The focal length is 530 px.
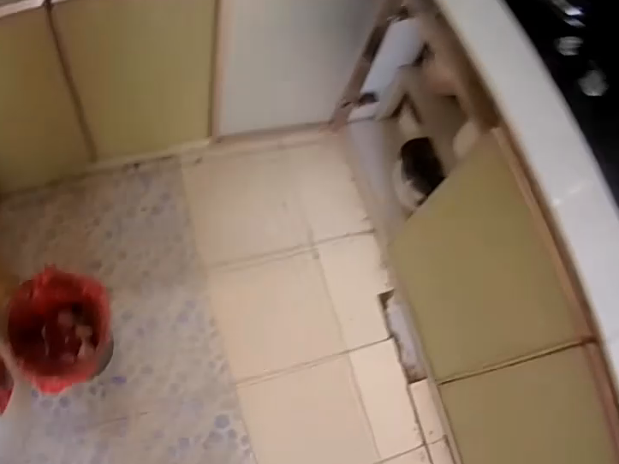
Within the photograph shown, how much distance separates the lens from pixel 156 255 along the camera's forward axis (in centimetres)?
134.5

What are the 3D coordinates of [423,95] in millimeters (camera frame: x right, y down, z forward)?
(285, -339, 1256)

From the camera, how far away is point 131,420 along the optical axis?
1.158 metres

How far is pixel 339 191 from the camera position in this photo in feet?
4.919

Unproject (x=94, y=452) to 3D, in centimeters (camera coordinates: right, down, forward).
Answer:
(-51.4, 53.2, 110.8)

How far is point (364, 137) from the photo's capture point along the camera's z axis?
1537mm

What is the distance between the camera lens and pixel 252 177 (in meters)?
1.452

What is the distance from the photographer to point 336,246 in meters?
1.416

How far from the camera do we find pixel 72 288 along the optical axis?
1007 millimetres

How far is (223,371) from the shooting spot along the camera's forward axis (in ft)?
4.101

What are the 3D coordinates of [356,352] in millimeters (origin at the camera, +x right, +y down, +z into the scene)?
(124, 314, 1351)

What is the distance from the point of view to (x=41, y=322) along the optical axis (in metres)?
1.059
